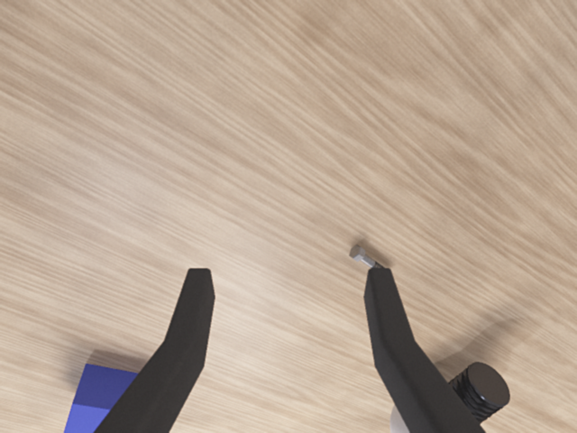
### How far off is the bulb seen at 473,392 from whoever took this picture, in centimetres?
around 23.3 cm

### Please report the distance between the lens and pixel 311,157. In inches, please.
around 6.6 in

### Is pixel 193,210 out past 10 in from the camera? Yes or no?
no

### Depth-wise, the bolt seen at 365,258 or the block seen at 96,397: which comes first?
the bolt

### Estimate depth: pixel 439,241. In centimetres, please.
around 20.0 cm

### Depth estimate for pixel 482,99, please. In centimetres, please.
around 15.5 cm

